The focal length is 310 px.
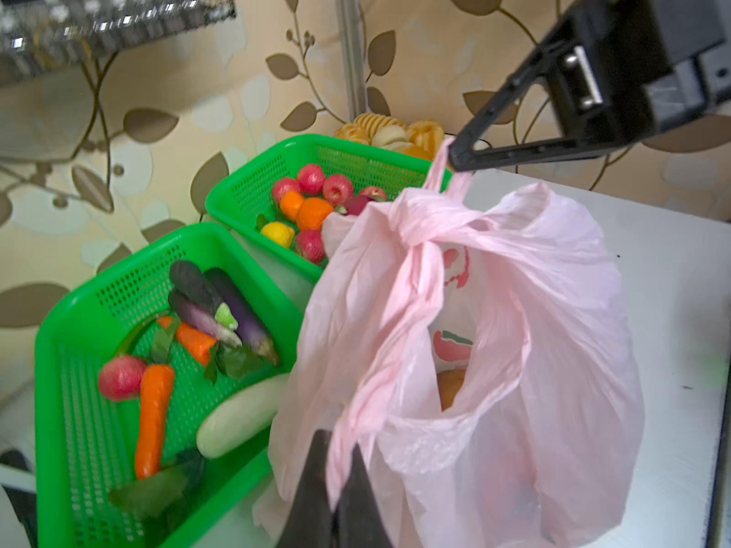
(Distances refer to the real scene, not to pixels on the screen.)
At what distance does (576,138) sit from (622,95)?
0.072 ft

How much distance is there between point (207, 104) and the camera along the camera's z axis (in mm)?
512

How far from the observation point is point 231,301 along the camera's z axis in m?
0.412

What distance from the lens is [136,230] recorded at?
1.611 feet

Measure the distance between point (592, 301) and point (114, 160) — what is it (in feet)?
1.944

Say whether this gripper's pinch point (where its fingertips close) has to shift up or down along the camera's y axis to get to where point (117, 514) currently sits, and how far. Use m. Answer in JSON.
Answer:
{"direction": "down", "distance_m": 0.162}

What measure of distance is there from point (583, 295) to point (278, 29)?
0.667 metres

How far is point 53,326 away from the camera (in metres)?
0.353

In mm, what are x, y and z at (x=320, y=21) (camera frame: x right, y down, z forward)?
(-99, -499, 638)

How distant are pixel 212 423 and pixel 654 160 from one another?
73.6 centimetres

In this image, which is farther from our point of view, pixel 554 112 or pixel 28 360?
pixel 28 360

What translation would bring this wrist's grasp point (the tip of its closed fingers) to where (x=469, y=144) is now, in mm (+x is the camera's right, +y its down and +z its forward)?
(72, -124, 97)

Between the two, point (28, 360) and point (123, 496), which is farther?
point (28, 360)

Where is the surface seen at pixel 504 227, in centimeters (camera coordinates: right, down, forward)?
(6.3, -2.0, 14.9)

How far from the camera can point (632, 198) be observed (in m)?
0.590

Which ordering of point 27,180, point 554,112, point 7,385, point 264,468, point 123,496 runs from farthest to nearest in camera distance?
point 7,385
point 27,180
point 123,496
point 264,468
point 554,112

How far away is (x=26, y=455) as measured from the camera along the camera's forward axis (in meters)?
0.344

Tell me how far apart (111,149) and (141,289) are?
8.02 inches

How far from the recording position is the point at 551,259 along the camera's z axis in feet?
0.490

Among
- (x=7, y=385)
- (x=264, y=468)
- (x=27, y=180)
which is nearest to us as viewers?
(x=264, y=468)

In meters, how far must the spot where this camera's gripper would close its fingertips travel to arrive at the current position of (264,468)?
0.187

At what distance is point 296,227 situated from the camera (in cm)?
56.5

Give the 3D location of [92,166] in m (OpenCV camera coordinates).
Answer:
(-0.406, -0.149, 0.413)

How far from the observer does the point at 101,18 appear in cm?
26.4

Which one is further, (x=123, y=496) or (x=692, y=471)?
(x=692, y=471)

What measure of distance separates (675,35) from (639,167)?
1.825 ft

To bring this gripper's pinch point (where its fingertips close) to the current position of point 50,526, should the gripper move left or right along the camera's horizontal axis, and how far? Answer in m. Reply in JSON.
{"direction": "left", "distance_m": 0.239}
